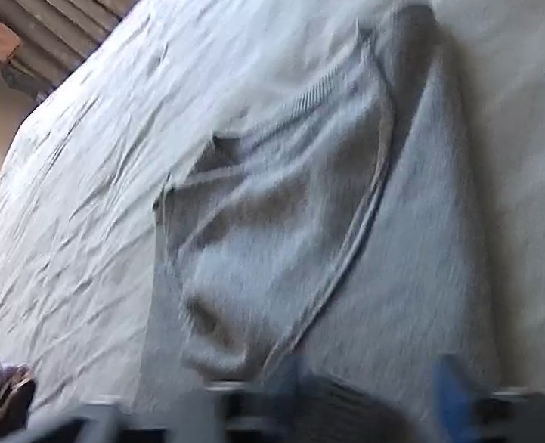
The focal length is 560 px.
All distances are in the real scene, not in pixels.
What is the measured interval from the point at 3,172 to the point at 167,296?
1.57 m

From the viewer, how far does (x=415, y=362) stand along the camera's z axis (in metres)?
0.20

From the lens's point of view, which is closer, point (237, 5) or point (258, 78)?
point (258, 78)

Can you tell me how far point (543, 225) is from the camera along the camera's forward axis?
20.3cm

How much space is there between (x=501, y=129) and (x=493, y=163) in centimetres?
2.0

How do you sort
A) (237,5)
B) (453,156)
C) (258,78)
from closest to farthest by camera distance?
(453,156) < (258,78) < (237,5)

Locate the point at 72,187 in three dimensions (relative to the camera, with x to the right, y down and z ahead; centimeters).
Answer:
(-32.0, -5.4, 85.3)

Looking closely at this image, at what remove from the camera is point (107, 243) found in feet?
1.92

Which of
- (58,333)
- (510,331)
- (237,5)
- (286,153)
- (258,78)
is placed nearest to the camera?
(510,331)

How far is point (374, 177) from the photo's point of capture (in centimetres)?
28.3

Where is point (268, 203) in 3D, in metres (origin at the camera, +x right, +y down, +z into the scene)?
(-0.002, -0.011, 0.337)

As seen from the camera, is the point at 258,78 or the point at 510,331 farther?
the point at 258,78

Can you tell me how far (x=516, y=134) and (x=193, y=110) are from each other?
16.37 inches

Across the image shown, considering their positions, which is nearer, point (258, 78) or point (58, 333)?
point (258, 78)

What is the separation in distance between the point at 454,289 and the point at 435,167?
6.9 centimetres

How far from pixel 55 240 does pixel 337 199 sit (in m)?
0.59

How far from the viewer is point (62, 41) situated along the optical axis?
8.107 feet

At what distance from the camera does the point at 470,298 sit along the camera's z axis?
195 millimetres

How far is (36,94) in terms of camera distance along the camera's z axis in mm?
2604

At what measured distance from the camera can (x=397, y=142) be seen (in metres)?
0.28

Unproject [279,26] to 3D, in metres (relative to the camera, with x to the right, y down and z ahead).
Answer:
(0.003, -0.193, 0.535)

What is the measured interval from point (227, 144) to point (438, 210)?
0.25 metres

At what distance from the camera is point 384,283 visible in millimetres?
236
